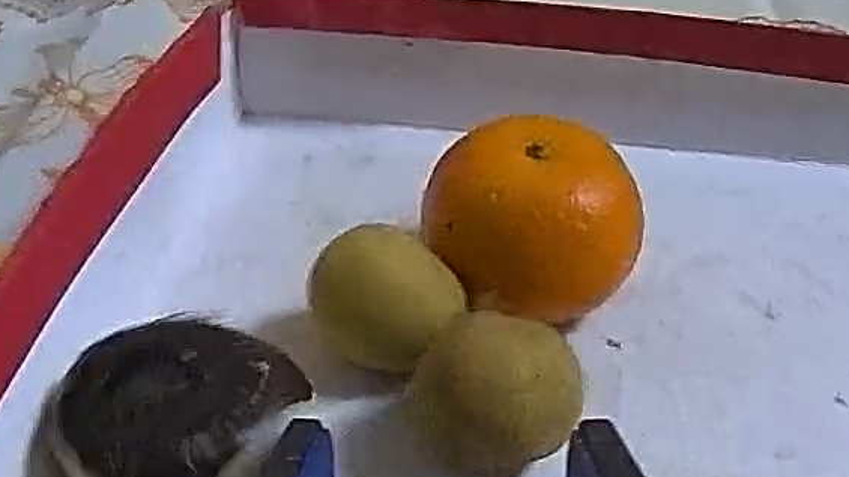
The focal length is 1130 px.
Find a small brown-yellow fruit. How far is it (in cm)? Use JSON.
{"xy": [499, 387], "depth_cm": 17.4}
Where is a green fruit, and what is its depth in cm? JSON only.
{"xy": [382, 292], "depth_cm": 19.7}
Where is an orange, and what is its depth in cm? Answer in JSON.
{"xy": [532, 211], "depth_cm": 20.7}
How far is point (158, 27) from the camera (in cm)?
31.5
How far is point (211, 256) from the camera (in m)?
0.236
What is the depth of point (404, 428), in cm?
19.6
